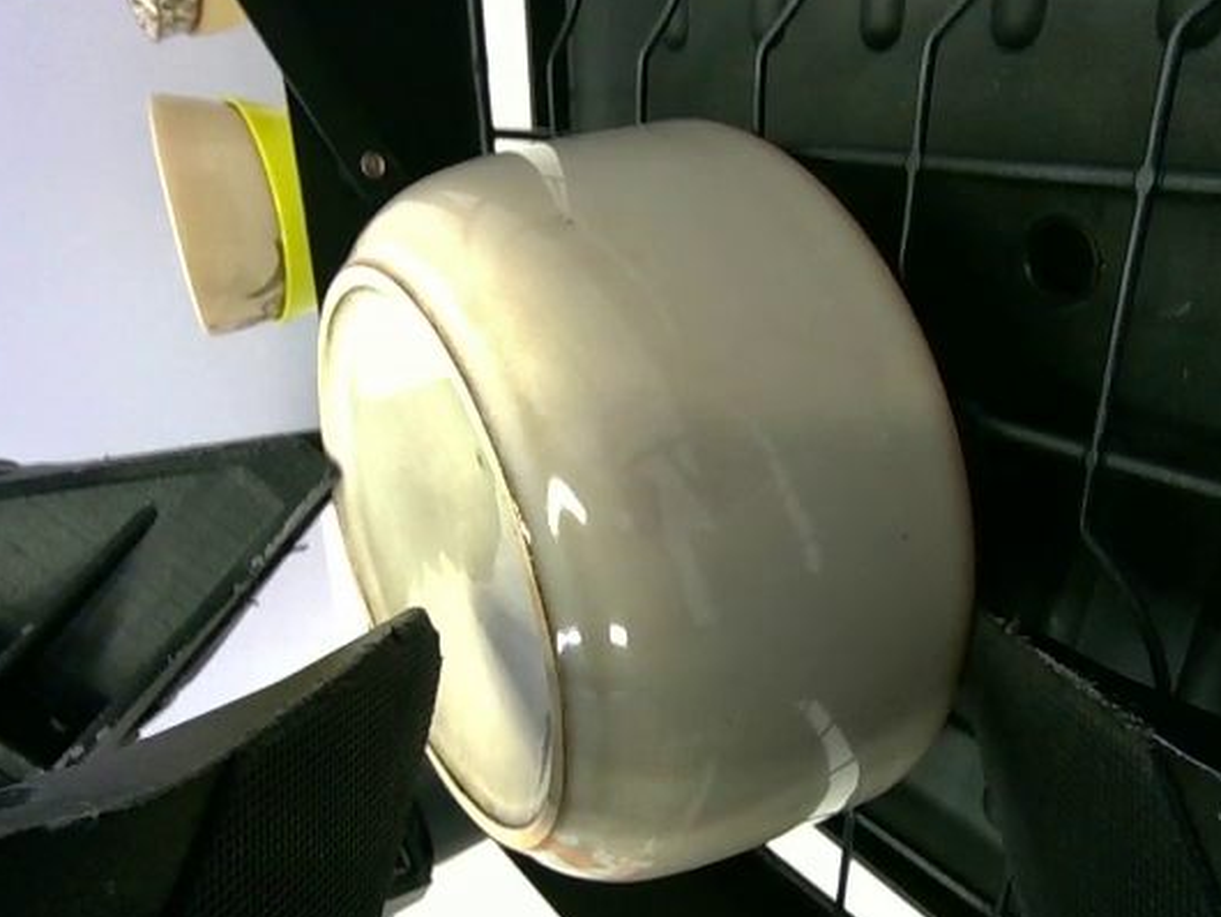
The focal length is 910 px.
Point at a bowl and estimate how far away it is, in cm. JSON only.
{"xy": [639, 429], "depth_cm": 11.7}
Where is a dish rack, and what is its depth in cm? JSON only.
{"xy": [1132, 160], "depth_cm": 14.3}
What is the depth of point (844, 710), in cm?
13.4
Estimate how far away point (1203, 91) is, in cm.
13.2
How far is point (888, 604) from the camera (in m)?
0.130
